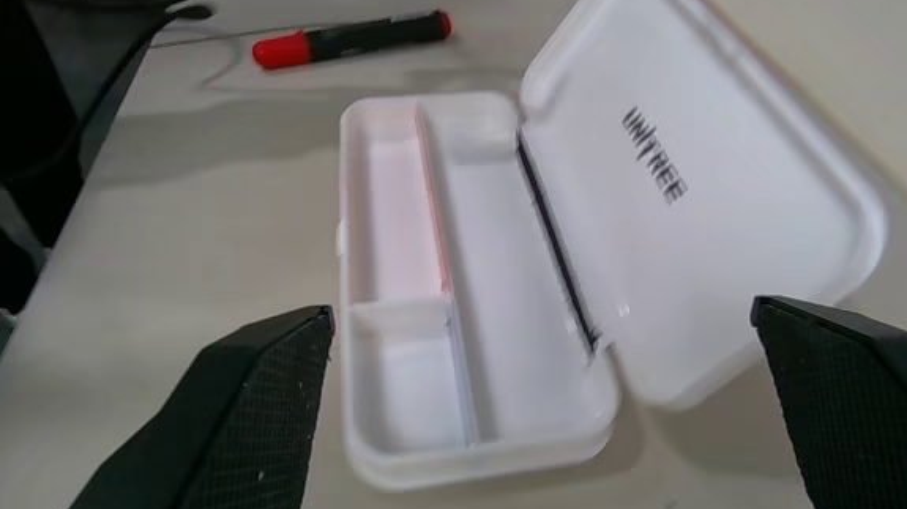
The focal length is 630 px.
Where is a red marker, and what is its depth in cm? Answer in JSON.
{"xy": [350, 40], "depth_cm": 37.2}
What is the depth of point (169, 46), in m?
0.394
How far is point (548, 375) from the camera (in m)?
0.230
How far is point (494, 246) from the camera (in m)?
0.277
